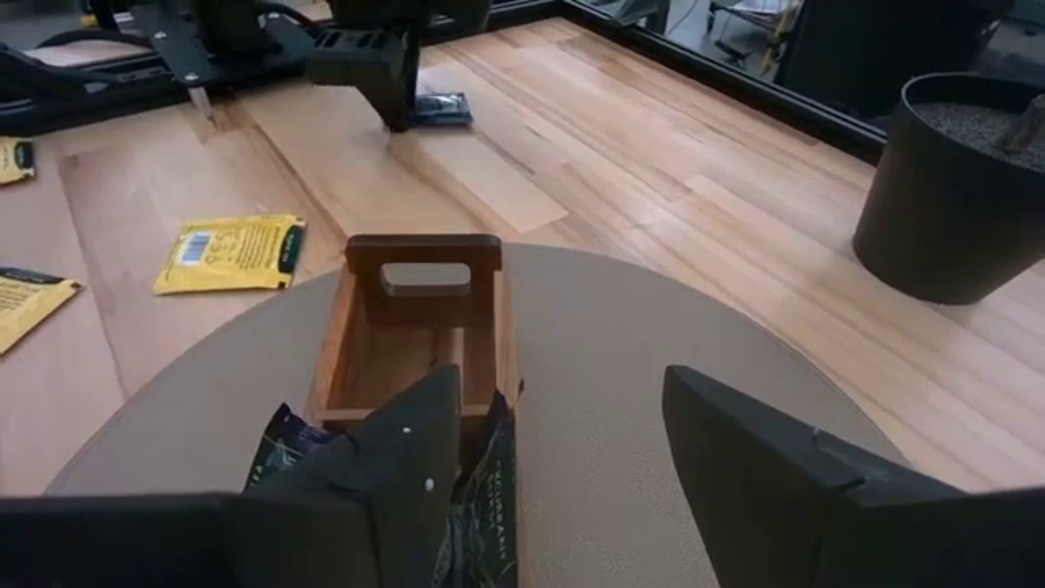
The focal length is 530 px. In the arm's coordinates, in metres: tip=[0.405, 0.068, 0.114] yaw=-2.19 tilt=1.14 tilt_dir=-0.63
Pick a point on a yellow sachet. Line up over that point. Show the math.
Yellow sachet: pixel (234, 253)
Spot straight below the gripper: (539, 583)
Offset right in the picture ≈ -0.178 m
Offset up in the picture ≈ 0.174 m
Picture right, in the arm's axes = (cos(yaw), sin(yaw)) = (cos(-2.19), sin(-2.19)) = (-0.580, -0.814)
Picture up, in the arm's axes = (-sin(yaw), cos(yaw)) = (0.814, -0.580)
Move = offset right × picture right + offset up × picture up = -0.178 × (-0.580, -0.814) + 0.174 × (0.814, -0.580) = (0.245, 0.044) m
Goal = tip + move = (0.405, 0.068) + (0.245, 0.044) = (0.650, 0.112) m
Length of the move = √(0.245² + 0.044²) = 0.249 m
Lined up before the move (within 0.02 m)? 0.249 ≥ 0.02, so no
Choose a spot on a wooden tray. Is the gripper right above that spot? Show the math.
Wooden tray: pixel (409, 327)
Spot straight below the gripper: (539, 583)
Offset right in the picture ≈ -0.064 m
Offset up in the picture ≈ 0.114 m
Picture right, in the arm's axes = (cos(yaw), sin(yaw)) = (cos(-2.19), sin(-2.19)) = (-0.580, -0.814)
Picture up, in the arm's axes = (-sin(yaw), cos(yaw)) = (0.814, -0.580)
Move = offset right × picture right + offset up × picture up = -0.064 × (-0.580, -0.814) + 0.114 × (0.814, -0.580) = (0.130, -0.014) m
Goal = tip + move = (0.405, 0.068) + (0.130, -0.014) = (0.535, 0.054) m
Length of the move = √(0.130² + (-0.014)²) = 0.131 m
Lined up (within 0.02 m)? 0.131 ≥ 0.02, so no
